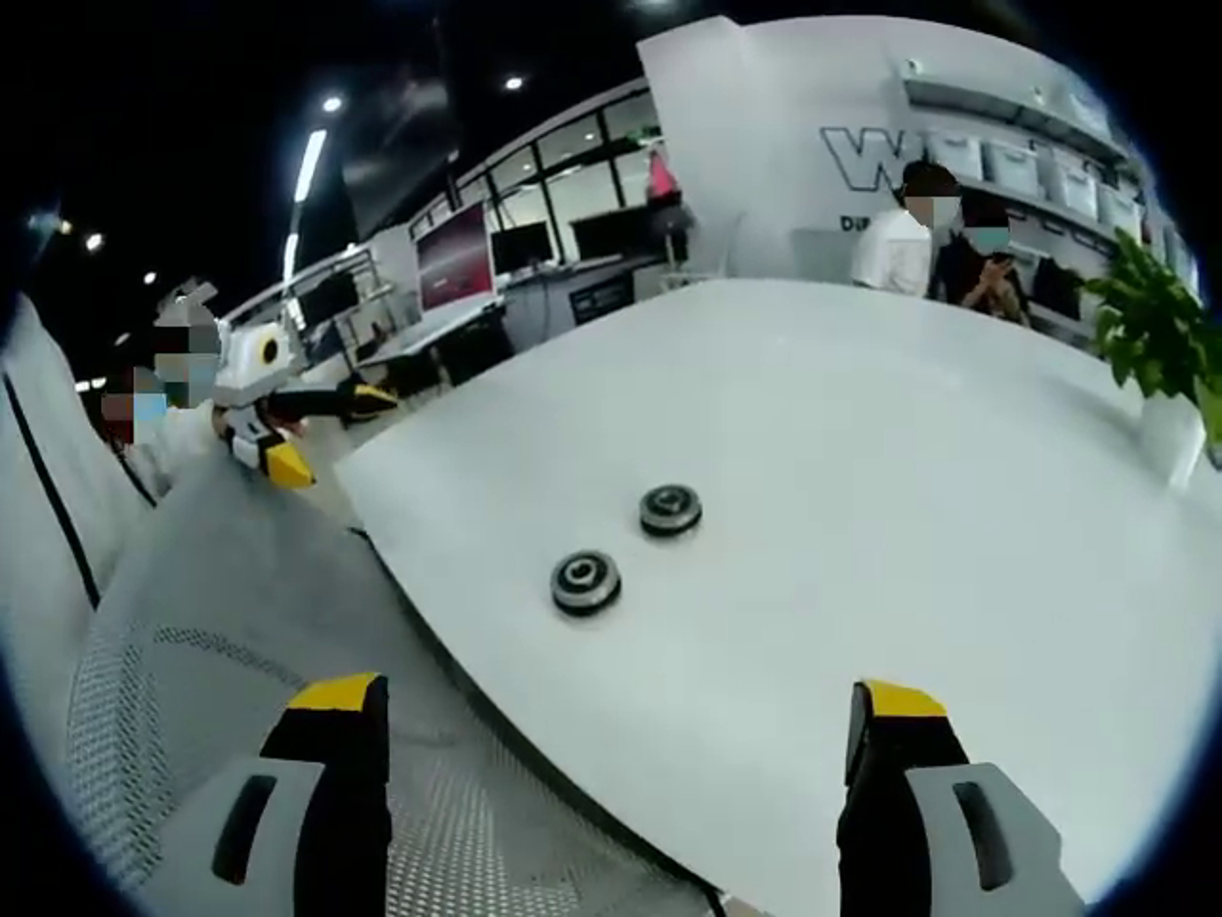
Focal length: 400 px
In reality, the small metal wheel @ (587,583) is 4.0 centimetres wide.
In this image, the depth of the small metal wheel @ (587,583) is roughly 22.7 centimetres.
